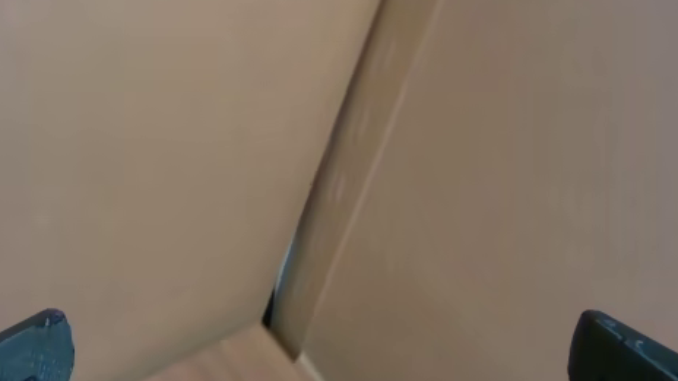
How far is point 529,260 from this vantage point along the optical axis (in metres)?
0.531

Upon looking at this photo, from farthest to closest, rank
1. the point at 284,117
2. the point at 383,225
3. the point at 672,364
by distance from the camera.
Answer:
the point at 383,225 → the point at 284,117 → the point at 672,364

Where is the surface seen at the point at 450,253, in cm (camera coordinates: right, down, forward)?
(13.8, 7.8, 60.3)

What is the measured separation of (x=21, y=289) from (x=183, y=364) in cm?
33.0

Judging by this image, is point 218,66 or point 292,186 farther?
point 292,186

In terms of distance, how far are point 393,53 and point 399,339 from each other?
15.61 inches

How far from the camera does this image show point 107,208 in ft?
1.635

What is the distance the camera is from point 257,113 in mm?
590

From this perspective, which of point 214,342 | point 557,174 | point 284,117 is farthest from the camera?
point 214,342

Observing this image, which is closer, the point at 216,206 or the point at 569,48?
the point at 569,48

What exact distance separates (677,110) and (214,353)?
2.298 feet

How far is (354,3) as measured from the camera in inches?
23.74

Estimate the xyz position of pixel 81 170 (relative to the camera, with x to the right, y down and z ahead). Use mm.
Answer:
(-251, -20, 447)

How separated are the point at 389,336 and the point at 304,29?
0.442m

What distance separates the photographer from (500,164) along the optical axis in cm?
53.8

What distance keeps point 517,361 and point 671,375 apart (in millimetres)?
541

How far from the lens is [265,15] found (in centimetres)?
50.7

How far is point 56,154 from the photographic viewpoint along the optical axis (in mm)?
418

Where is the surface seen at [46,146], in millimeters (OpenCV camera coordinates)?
(-262, -39, 407)

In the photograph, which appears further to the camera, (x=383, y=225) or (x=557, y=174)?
(x=383, y=225)

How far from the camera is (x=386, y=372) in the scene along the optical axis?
715mm

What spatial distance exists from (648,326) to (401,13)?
0.434 m

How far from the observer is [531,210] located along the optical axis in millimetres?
520
